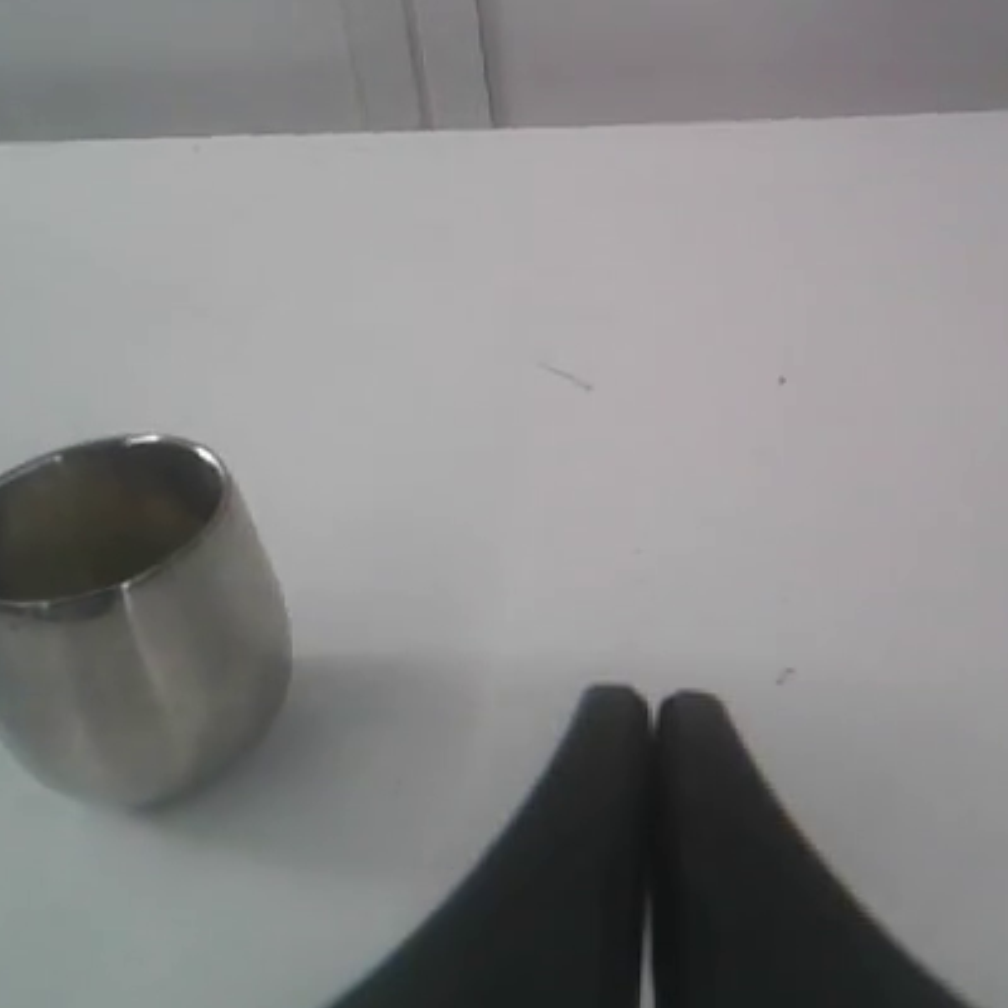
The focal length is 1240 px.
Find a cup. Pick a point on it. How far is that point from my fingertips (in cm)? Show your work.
Where the fingertips would meet: at (647, 783), depth ≈ 12.0 cm
Cup: at (117, 613), depth ≈ 28.7 cm
Ahead = object depth - fingertip depth = 28.7 - 12.0 = 16.7 cm
Right of the fingertips ≈ -12.3 cm
Down from the fingertips ≈ 0.5 cm
Straight-line distance = √(ahead² + right² + down²) = √(16.7² + (-12.3)² + 0.5²) = 20.7 cm
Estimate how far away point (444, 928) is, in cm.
7.5
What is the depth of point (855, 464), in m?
0.439
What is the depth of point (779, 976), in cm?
7.2
